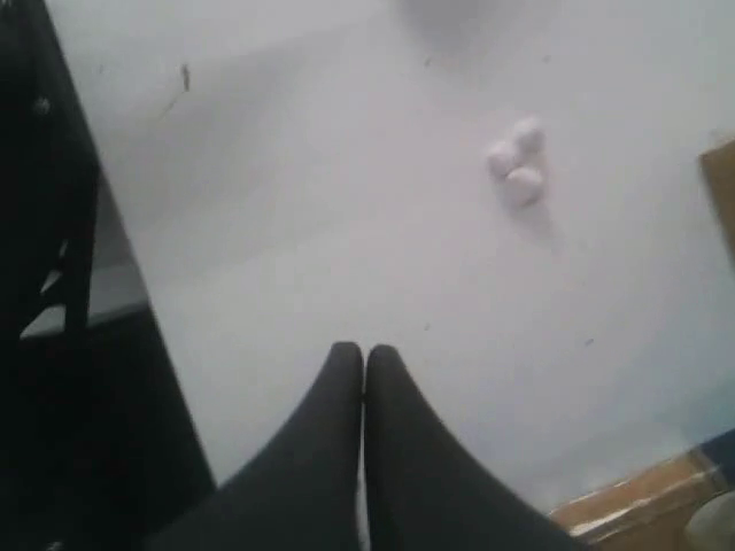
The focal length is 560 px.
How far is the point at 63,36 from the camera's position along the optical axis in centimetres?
37.6

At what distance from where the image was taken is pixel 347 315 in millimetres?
338

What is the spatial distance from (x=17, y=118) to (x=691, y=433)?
449 mm

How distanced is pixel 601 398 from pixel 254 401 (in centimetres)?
19.9

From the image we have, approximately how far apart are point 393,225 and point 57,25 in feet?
0.849

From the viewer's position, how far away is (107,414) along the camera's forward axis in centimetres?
36.1

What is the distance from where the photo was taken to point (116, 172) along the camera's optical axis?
359mm

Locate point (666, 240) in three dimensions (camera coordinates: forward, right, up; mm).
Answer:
(347, 183, 6)

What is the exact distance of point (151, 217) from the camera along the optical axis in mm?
353

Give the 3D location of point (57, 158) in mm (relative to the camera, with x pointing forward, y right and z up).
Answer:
(365, -196, 59)

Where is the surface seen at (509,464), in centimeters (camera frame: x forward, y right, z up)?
(31.9, 8.0, -12.0)

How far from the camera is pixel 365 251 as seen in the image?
34.7cm

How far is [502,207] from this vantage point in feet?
1.158

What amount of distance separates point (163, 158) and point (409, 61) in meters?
0.171

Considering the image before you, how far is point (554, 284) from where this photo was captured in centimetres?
34.1

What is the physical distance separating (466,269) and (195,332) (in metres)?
0.167

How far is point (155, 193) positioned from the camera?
356 millimetres

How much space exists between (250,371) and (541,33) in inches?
11.18
